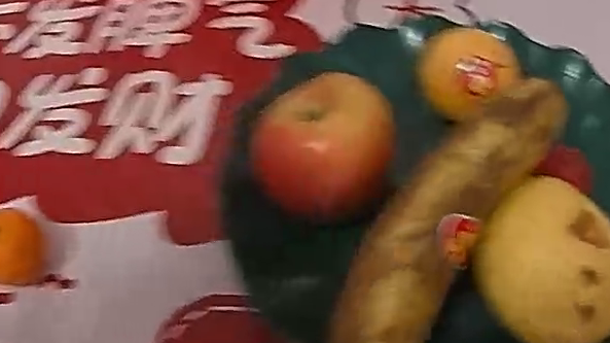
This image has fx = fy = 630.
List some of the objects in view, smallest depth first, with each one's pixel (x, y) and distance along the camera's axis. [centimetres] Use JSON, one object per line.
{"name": "red apple", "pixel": [322, 150], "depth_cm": 26.7}
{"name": "red apple", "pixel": [566, 163], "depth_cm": 27.2}
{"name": "small orange", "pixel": [460, 69], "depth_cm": 29.6}

